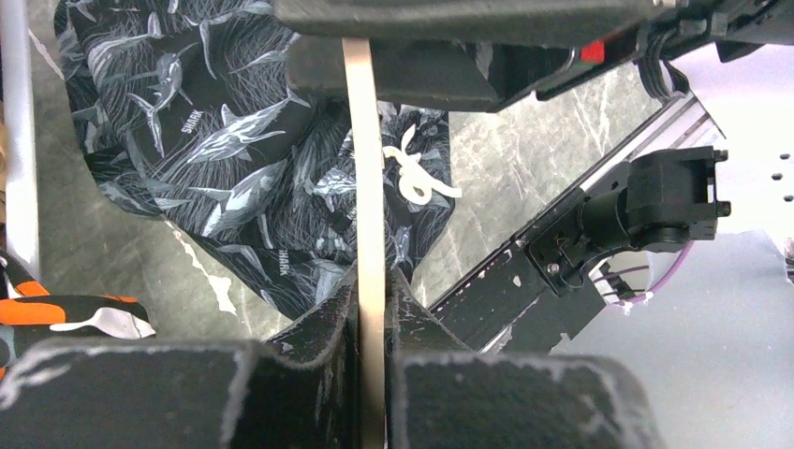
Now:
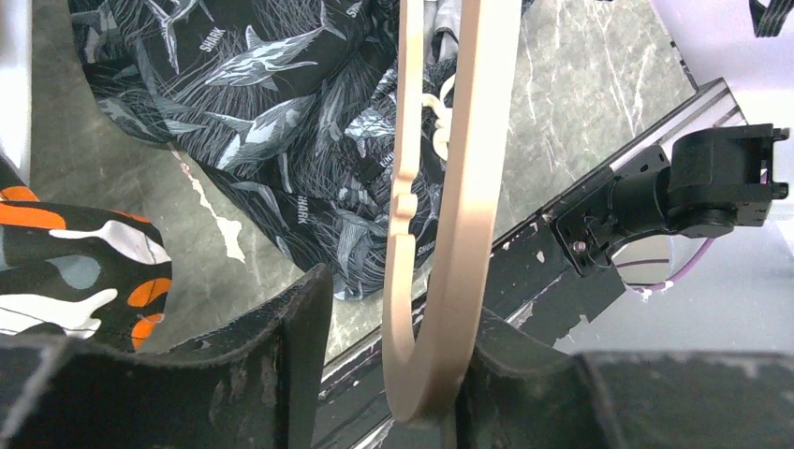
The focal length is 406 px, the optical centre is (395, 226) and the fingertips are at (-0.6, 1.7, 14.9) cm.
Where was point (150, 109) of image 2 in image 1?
[142, 189]
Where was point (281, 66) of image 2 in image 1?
[254, 138]
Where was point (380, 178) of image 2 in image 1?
[350, 228]
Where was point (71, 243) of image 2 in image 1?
[68, 334]
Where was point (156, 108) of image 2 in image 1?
[147, 188]
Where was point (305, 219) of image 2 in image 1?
[286, 271]
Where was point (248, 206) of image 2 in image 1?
[233, 265]
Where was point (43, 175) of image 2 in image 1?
[55, 255]
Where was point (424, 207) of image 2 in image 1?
[389, 252]
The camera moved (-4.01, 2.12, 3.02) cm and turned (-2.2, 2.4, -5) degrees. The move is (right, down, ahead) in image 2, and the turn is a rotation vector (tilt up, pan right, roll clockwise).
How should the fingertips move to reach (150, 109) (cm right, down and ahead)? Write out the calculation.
In image 1: (142, 189)
Lens distortion: small
With the camera's turn undone = (142, 189) rotated by (2.2, -2.4, 5) degrees = (121, 149)
Shift in y = 149 - 109 = 40 px
Pixels from centre = 149 - 226 = -77 px
Depth = (focal length · move down - pixels from centre · move ahead) / shift = (406 · 2.12 - (-77) · 3.02) / 40 = (860.72 - (-232.54)) / 40 = 1093.26 / 40 = 27.3 cm
Right of the camera ≈ -16.8 cm
Down from the camera ≈ -8.0 cm
Offset = (right, down, depth) - fingertips = (-16.8, -8.0, 27.3) - (-0.6, 1.7, 14.9) = (-16.2, -9.7, 12.4) cm
Between the fingers? no
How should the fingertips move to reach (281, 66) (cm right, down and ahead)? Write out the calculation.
In image 1: (254, 138)
Lens distortion: small
With the camera's turn undone = (254, 138) rotated by (2.2, -2.4, 5) degrees = (242, 107)
Shift in y = 107 - 66 = 41 px
Pixels from centre = 107 - 226 = -119 px
Depth = (focal length · move down - pixels from centre · move ahead) / shift = (406 · 2.12 - (-119) · 3.02) / 41 = (860.72 - (-359.38)) / 41 = 1220.1 / 41 = 29.8 cm
Right of the camera ≈ -8.5 cm
Down from the camera ≈ -11.9 cm
Offset = (right, down, depth) - fingertips = (-8.5, -11.9, 29.8) - (-0.6, 1.7, 14.9) = (-7.9, -13.6, 14.9) cm
Between the fingers? no
